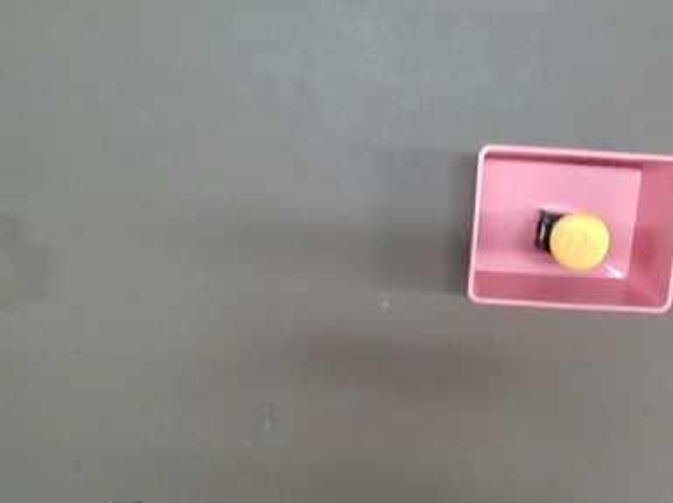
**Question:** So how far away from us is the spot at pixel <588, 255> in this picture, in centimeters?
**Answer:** In camera coordinates, the spot at pixel <588, 255> has a depth of 44 cm.

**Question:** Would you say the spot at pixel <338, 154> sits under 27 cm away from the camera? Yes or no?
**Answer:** No.

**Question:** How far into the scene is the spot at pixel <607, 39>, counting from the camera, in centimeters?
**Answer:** The range from the camera to the spot at pixel <607, 39> is 49 cm.

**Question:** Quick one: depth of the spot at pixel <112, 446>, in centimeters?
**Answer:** Along the camera's viewing axis, the spot at pixel <112, 446> is 59 cm out.

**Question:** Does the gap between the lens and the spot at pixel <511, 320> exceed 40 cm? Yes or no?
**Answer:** Yes.

